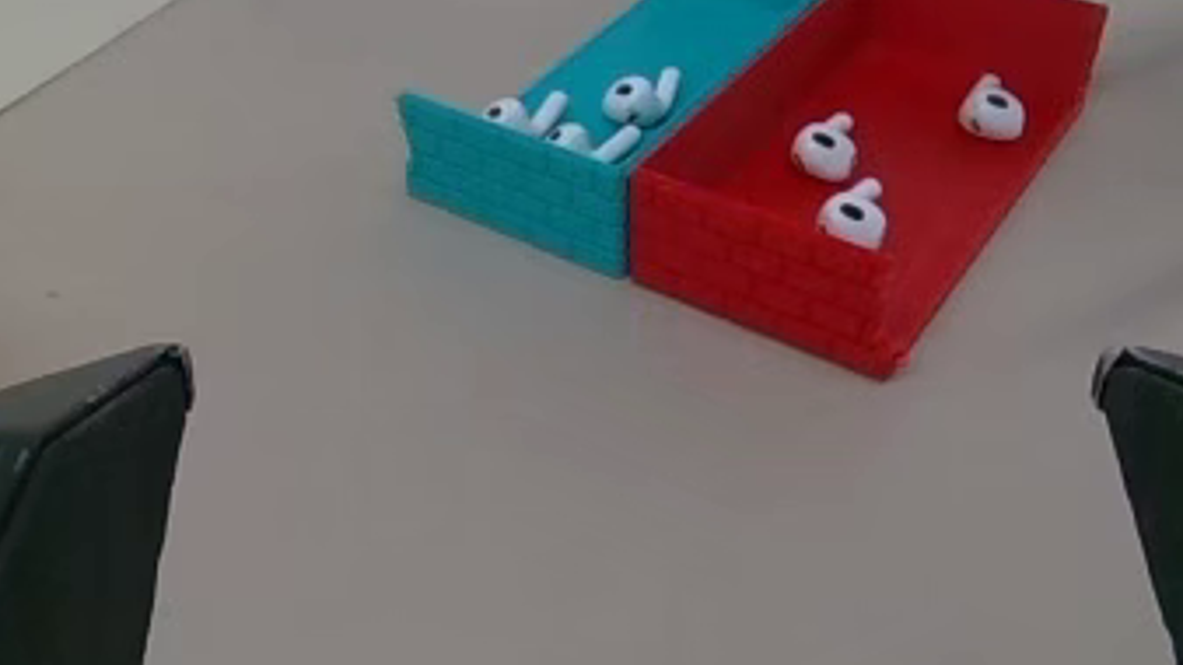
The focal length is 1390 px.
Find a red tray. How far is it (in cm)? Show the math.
Pixel: (894, 47)
Endpoints: (758, 62), (991, 229)
Apparent span = sqrt((991 - 758)**2 + (229 - 62)**2) = 287 px
True span ~ 8.0 cm
Distance = focal length * true span / apparent span = 1390 * 8.0 / 287 = 38.7 cm
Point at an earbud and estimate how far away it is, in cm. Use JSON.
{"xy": [824, 152], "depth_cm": 37.5}
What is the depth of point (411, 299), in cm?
35.4
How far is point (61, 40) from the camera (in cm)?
45.9
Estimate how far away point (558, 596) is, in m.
0.281
